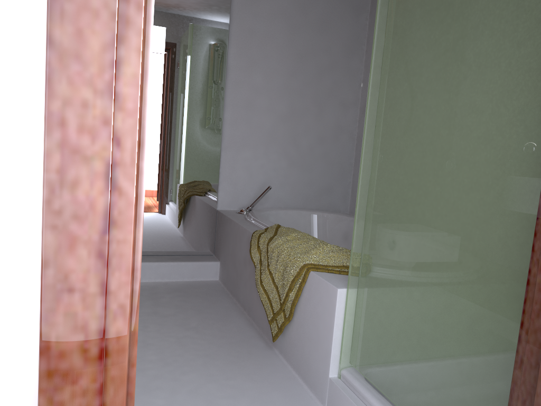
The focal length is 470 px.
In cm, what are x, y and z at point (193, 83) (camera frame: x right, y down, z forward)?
(-51, -78, 307)

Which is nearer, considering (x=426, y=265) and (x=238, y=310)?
(x=426, y=265)

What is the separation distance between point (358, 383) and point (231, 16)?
8.11 feet

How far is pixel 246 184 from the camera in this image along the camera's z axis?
3.32m

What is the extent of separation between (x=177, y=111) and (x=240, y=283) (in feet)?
3.95

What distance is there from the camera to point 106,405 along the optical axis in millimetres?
468

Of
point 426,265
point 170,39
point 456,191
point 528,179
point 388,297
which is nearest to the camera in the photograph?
point 528,179

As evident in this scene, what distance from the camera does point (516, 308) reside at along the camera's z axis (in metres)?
1.01

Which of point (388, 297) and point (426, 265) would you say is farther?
point (388, 297)

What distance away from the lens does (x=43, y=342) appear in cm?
43

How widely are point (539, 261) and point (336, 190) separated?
272 cm

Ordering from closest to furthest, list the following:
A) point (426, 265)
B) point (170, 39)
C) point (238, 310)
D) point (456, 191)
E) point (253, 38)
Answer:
point (456, 191), point (426, 265), point (238, 310), point (170, 39), point (253, 38)

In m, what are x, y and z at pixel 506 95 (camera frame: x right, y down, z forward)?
(0.53, -0.24, 1.06)

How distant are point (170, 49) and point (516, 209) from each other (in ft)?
8.20

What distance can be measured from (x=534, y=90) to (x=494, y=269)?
0.40m

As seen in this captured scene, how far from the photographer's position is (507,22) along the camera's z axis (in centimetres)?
106

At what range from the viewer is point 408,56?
4.59 ft

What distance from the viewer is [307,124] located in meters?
3.41

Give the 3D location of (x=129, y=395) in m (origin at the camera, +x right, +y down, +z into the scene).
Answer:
(-0.15, 0.21, 0.51)

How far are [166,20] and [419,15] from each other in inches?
79.9

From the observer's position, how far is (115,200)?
0.44 meters

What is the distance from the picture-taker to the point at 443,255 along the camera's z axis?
123cm

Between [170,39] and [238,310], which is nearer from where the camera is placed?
[238,310]
